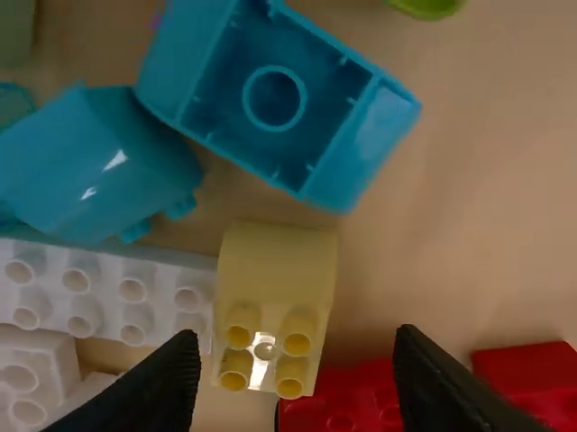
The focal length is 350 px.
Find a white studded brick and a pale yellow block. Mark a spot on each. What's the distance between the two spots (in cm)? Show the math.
White studded brick: at (86, 284), depth ≈ 10.2 cm
Pale yellow block: at (275, 284), depth ≈ 9.1 cm
Offset across the image ≈ 5.6 cm
Depth offset = 10.2 - 9.1 = 1.1 cm
Total distance = √(offset across the image² + depth offset²) = √(5.6² + 1.1²) = 5.7 cm
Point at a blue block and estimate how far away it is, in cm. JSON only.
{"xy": [275, 98], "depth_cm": 7.4}
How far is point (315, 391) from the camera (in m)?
0.112
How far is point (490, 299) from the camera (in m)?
0.116
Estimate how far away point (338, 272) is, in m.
0.114
